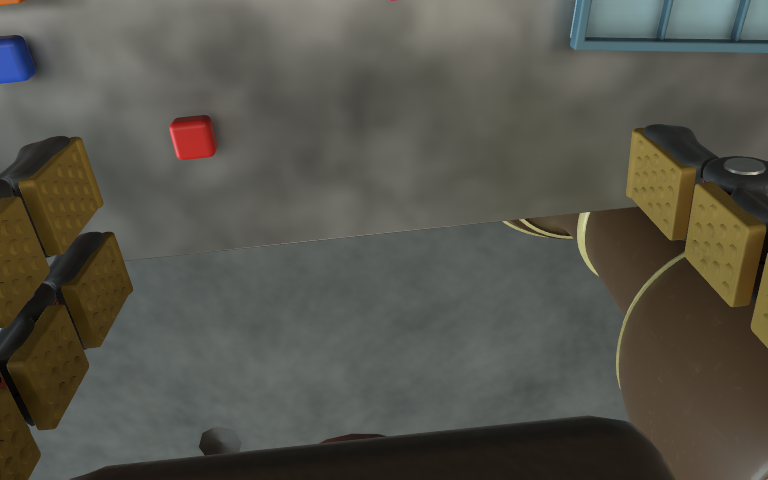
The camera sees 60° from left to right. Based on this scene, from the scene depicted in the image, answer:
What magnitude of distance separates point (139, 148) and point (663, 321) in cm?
64.9

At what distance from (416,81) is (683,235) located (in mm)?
431

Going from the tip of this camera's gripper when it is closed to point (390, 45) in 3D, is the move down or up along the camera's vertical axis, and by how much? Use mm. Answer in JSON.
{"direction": "up", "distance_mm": 146}

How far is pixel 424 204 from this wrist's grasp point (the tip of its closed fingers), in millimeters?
450

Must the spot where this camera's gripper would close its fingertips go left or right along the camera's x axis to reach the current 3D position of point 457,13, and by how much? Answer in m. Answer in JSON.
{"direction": "right", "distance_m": 0.063}

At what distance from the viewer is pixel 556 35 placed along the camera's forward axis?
1.785ft

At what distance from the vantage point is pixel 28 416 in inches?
5.29

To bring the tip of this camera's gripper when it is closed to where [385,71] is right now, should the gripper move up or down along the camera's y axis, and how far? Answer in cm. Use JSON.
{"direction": "up", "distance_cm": 12.8}

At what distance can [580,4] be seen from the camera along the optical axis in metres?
0.511

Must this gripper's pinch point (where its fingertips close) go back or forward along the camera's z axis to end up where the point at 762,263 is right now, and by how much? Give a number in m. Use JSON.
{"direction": "back", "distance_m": 0.044}

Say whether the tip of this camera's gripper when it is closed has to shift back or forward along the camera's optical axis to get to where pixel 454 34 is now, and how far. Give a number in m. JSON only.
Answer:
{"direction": "forward", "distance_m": 0.371}

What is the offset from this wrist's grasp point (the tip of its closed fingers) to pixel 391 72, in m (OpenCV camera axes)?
(0.010, -0.127, 0.384)

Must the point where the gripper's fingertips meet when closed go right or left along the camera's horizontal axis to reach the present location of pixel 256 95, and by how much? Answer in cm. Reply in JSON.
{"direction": "left", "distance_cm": 10.4}

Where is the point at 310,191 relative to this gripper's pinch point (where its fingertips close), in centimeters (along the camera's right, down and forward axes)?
(-6.3, -3.1, 43.5)

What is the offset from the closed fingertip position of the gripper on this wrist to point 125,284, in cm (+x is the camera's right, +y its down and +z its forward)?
(-6.4, 2.5, 0.6)

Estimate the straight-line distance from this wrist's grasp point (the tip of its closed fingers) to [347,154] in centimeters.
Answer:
42.4

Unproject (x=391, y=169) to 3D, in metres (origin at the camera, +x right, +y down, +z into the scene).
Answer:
(0.007, -0.064, 0.596)

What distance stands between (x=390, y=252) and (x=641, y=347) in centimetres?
110.8

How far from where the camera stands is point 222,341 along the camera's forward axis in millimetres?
2049

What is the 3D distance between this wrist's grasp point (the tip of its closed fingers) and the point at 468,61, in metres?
0.413
